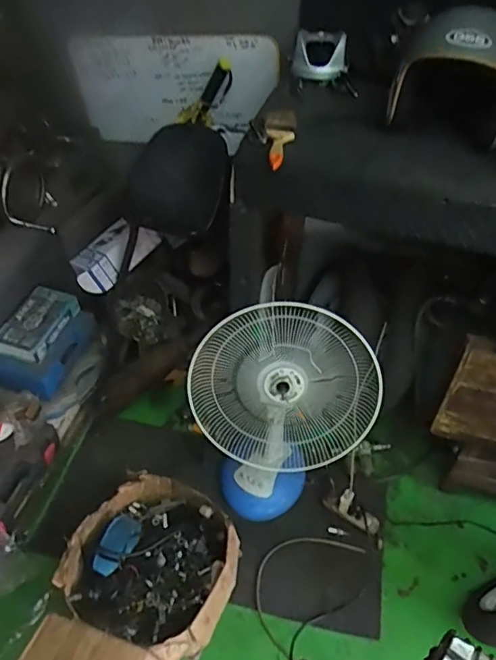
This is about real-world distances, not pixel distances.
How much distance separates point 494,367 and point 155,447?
1016 millimetres

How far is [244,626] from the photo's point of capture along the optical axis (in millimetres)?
1275

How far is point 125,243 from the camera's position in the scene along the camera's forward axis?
1.488 m

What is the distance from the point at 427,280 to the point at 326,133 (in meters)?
0.480

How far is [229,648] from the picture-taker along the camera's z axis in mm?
1247

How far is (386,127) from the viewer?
106.0cm

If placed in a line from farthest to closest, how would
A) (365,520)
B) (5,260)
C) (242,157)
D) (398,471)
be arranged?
(398,471) > (365,520) > (5,260) > (242,157)

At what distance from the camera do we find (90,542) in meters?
1.257

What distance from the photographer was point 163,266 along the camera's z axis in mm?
1529

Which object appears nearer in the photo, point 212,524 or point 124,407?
point 212,524

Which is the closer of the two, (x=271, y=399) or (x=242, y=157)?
(x=242, y=157)

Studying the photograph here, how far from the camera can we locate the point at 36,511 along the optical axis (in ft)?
4.933

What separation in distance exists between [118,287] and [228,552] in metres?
0.782

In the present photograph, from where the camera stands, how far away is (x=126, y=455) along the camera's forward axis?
1652 millimetres

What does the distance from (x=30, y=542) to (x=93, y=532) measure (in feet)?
0.958

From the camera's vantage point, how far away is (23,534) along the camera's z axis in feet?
4.594

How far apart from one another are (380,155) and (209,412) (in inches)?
29.23

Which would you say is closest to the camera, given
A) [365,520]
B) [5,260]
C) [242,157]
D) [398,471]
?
[242,157]

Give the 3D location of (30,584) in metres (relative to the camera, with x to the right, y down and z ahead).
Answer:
(-0.519, 0.606, 1.250)

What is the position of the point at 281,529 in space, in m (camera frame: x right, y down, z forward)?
(0.092, 0.550, 1.446)

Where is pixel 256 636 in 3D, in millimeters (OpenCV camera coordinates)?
(20, 739, 1266)

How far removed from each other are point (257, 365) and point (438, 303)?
506 mm

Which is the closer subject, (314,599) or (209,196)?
(314,599)
